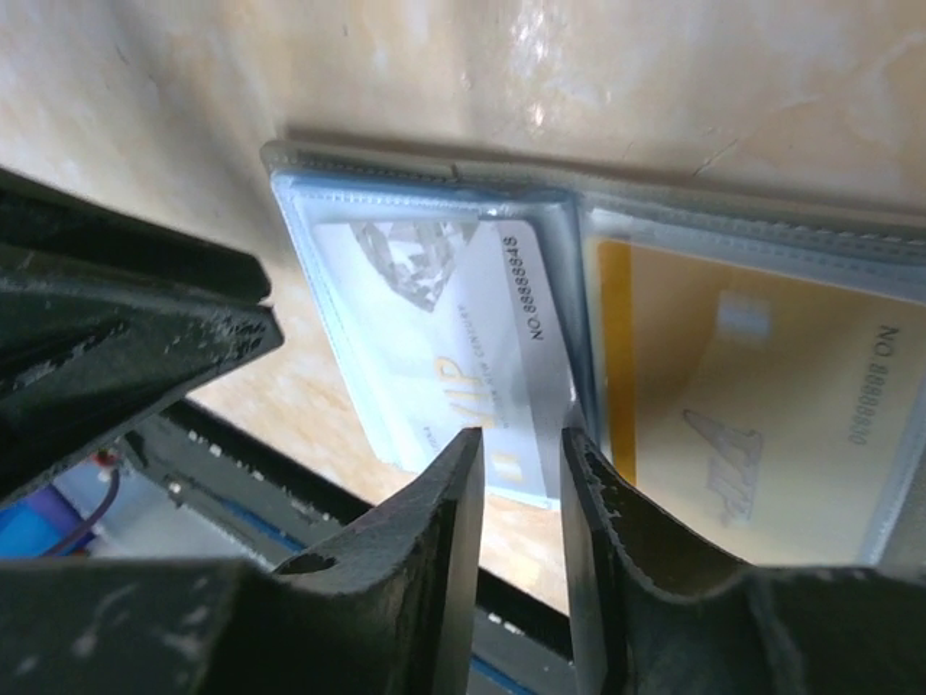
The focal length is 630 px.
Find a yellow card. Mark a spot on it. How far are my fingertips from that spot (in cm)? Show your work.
Where the fingertips would meet: at (522, 438), depth ≈ 14.9 cm
Yellow card: at (766, 365), depth ≈ 10.9 cm
Forward = object depth - fingertip depth = 10.9 - 14.9 = -4.0 cm
Right of the fingertips ≈ 4.3 cm
Down from the fingertips ≈ -1.8 cm
Total distance = √(forward² + right² + down²) = √((-4.0)² + 4.3² + (-1.8)²) = 6.1 cm
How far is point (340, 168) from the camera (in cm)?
14.4
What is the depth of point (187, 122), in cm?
17.0
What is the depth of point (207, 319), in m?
0.15
